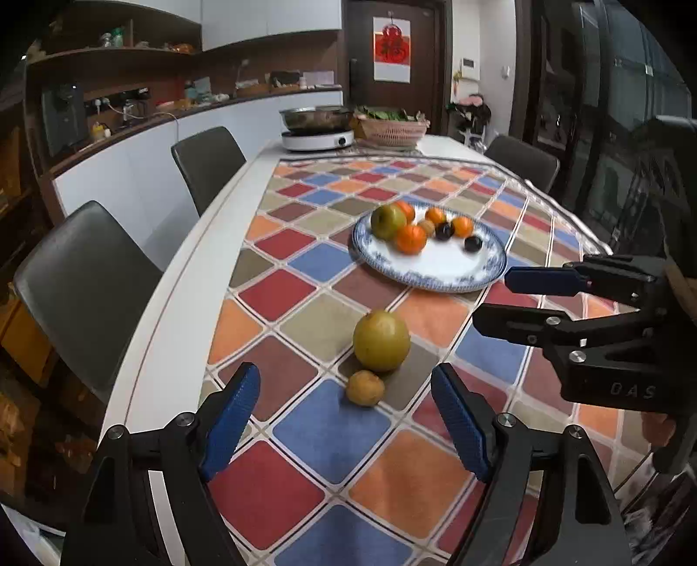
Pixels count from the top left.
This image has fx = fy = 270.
### Viewed upside down, would the orange at (410,240) look lower in the photo than the small tan fruit at (366,388)?
Yes

### When sorting by increasing size, is it an error if the metal pot at (318,119) comes later than the small tan fruit at (366,388)?
No

